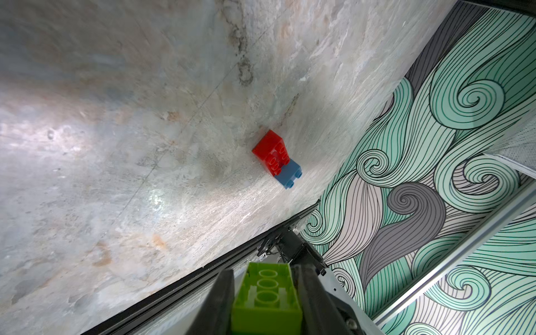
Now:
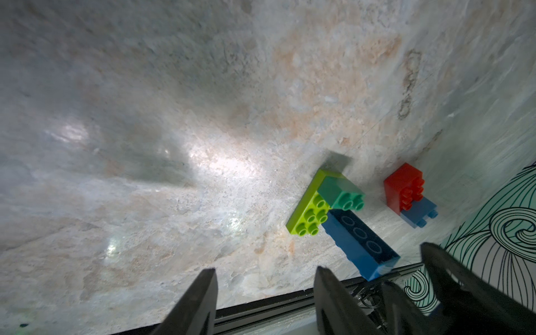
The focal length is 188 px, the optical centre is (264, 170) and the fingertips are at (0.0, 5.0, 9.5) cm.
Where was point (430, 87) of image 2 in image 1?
[268, 48]
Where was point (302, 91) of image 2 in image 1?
[25, 45]
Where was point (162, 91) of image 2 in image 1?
out of view
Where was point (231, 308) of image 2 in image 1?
[101, 325]
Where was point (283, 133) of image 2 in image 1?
[29, 116]
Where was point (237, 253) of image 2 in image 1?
[59, 279]
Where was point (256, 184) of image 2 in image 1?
[24, 195]
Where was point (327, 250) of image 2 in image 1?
[213, 227]
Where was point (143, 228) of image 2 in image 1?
out of view
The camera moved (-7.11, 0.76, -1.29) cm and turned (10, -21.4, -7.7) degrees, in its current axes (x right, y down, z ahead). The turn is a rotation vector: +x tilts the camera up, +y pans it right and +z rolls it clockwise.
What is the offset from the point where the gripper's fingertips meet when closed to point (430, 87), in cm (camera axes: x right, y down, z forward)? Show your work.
Same point in image 1: (268, 48)
Lens distortion: small
Without the rotation = (268, 48) rotated by (-10, 21.4, 7.7) degrees = (353, 88)
Disparity in x = 353 - 430 = -77 px
Pixels from centre = 353 - 264 = 89 px
Depth = (focal length · move right - pixels from centre · move ahead) / disparity = (188 · (-7.11) - 89 · (-1.29)) / (-77) = (-1336.68 - (-114.81)) / (-77) = -1221.87 / (-77) = 15.9 cm
Right of the camera ≈ 14.0 cm
Down from the camera ≈ -6.5 cm
Offset = (right, down, depth) - fingertips = (14.0, -6.5, 15.9) - (0.0, 5.0, 9.5) = (14.0, -11.5, 6.4) cm
Between the fingers? no
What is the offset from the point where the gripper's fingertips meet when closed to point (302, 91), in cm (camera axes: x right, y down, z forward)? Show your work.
Same point in image 1: (25, 45)
Lens distortion: small
Without the rotation = (25, 45) rotated by (-10, 21.4, 7.7) degrees = (174, 97)
Disparity in x = 174 - 302 = -128 px
Pixels from centre = 174 - 264 = -90 px
Depth = (focal length · move right - pixels from centre · move ahead) / disparity = (188 · (-7.11) - (-90) · (-1.29)) / (-128) = (-1336.68 - 116.1) / (-128) = -1452.78 / (-128) = 11.3 cm
Right of the camera ≈ 2.3 cm
Down from the camera ≈ -4.5 cm
Offset = (right, down, depth) - fingertips = (2.3, -4.5, 11.3) - (0.0, 5.0, 9.5) = (2.3, -9.5, 1.8) cm
Between the fingers? no
